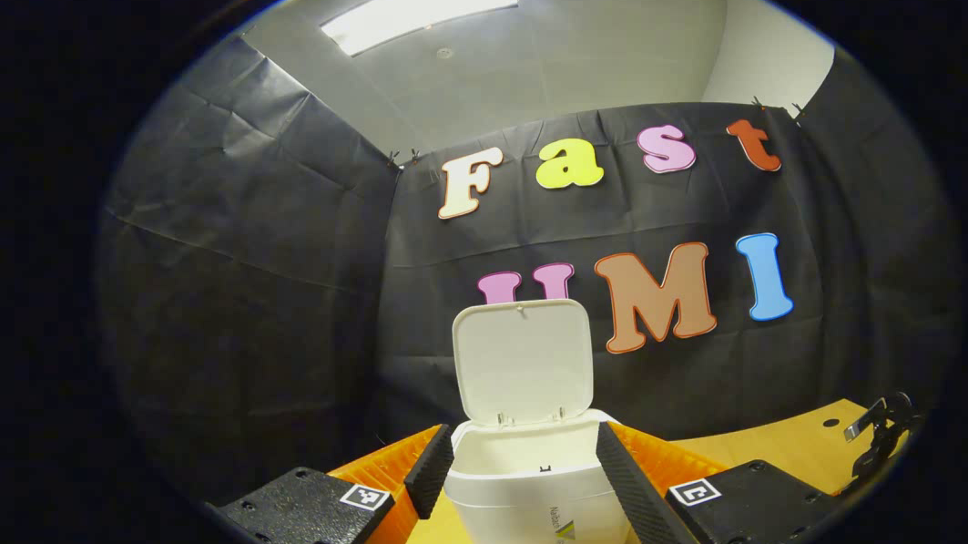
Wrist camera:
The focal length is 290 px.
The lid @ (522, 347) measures 19 centimeters across.
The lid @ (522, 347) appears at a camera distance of 38 centimeters.
